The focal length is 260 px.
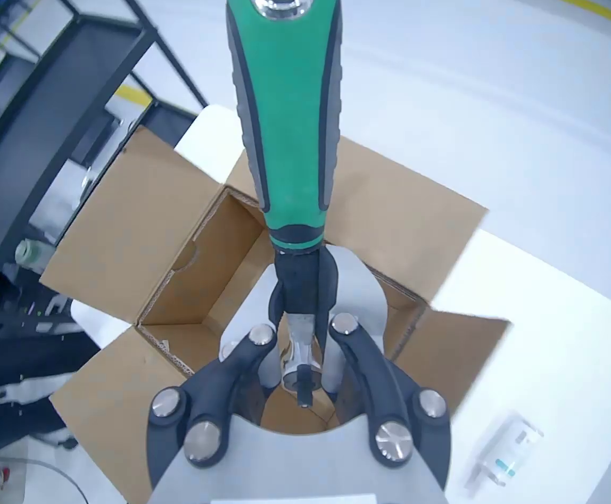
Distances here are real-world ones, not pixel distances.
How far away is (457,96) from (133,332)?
149.8 cm

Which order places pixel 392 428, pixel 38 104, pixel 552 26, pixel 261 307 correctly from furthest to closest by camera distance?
pixel 552 26
pixel 38 104
pixel 261 307
pixel 392 428

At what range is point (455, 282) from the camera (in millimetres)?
412

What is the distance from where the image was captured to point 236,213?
0.406 m

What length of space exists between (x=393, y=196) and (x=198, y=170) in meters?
0.257

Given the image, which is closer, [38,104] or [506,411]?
[506,411]

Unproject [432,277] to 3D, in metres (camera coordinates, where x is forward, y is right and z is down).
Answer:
(0.278, 0.137, 0.031)

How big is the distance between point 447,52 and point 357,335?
168.0cm

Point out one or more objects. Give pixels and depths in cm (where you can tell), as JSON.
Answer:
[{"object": "open brown cardboard box", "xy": [154, 223], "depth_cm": 33.9}, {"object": "green-and-grey rubber-handled ratchet wrench", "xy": [287, 107]}]

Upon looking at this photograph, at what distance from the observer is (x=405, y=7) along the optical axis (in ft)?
4.429

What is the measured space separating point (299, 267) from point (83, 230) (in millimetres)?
338

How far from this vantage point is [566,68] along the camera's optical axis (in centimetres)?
109.2

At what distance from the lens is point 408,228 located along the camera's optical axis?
291mm

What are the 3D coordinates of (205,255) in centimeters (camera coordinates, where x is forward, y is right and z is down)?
(39.9, -15.7, 1.1)

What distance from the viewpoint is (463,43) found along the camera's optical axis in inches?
48.11

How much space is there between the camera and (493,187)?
1.038m

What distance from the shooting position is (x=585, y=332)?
35.8 centimetres
